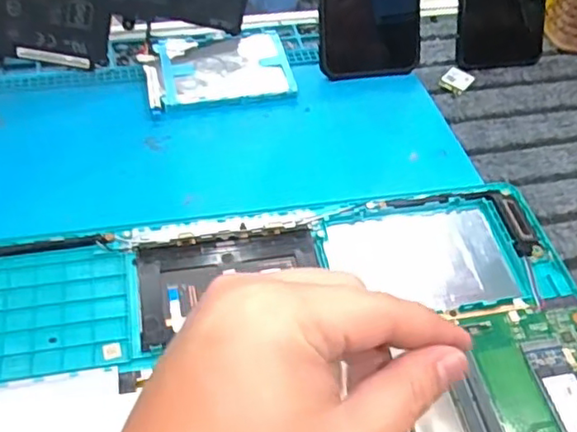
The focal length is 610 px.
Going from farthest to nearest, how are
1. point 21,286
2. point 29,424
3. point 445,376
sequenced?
point 21,286 > point 29,424 > point 445,376

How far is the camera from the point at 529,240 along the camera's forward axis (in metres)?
0.376

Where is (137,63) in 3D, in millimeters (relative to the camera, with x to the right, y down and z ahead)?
(-119, -120, 480)

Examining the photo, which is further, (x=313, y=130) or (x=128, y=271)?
(x=313, y=130)

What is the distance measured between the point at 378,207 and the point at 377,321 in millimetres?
184

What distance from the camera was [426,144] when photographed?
44.3cm

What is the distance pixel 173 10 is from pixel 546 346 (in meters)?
0.356

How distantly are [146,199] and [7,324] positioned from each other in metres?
0.113

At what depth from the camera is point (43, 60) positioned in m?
0.462

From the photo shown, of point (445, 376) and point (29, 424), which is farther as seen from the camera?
point (29, 424)

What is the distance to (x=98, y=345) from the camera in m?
0.324

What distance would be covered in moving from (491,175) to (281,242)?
163 mm

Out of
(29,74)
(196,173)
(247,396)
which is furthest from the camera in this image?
(29,74)

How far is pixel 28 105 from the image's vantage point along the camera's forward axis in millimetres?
450

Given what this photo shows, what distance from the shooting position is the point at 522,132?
463 millimetres

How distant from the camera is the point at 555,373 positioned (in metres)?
0.320

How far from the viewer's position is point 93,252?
36.1 centimetres

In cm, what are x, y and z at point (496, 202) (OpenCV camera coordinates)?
(13.4, -0.9, 39.4)

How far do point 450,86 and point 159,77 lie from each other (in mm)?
230

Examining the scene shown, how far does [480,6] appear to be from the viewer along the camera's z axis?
0.493 m

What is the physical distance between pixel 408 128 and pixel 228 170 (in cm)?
14.0

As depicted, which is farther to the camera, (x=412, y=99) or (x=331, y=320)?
(x=412, y=99)

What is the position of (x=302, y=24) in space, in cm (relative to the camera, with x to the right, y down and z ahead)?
(1.2, -16.7, 53.2)
